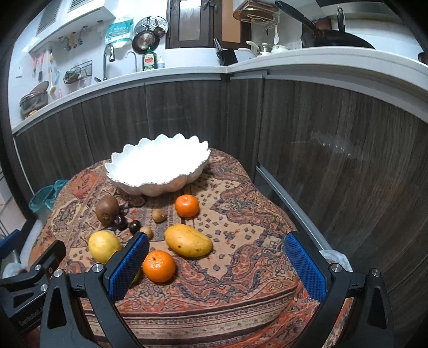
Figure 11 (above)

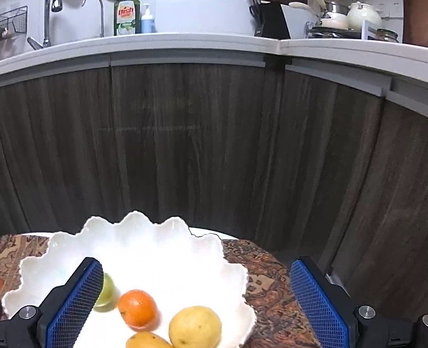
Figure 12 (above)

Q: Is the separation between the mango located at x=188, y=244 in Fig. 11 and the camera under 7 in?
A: No.
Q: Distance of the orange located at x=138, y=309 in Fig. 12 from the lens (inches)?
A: It's about 9.0 in away.
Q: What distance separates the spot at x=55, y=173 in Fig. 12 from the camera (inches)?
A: Maybe 26.1 in.
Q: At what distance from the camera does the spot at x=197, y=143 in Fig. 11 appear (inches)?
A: It's about 18.8 in away.
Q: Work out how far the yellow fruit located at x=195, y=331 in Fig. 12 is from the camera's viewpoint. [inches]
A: I'd say 8.1 in.
